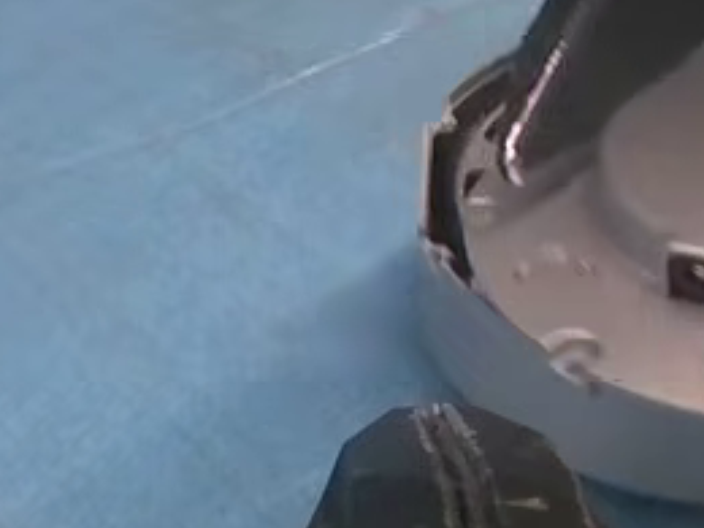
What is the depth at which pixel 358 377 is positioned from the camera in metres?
0.183

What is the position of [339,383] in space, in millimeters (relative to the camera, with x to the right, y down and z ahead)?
(-2, 21, 183)

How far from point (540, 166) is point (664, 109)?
2.0 centimetres

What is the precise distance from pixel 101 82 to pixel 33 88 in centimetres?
1.8

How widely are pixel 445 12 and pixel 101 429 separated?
0.150 metres

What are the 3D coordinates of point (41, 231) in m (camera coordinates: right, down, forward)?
(-0.065, -0.007, 0.223)

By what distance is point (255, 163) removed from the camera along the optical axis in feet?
0.771

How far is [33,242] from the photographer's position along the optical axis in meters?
0.221

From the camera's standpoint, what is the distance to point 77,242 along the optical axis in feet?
0.720

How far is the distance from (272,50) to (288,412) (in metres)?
0.122

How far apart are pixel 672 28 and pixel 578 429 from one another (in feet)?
0.210

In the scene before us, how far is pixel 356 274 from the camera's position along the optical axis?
0.669 ft

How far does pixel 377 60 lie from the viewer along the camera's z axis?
0.263 meters

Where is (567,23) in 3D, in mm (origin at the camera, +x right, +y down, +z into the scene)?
(29, -32, 149)

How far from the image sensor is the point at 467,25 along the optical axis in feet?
0.887

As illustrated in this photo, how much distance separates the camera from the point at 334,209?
8.66 inches

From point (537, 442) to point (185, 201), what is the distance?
0.152 m

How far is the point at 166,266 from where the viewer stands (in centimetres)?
21.1
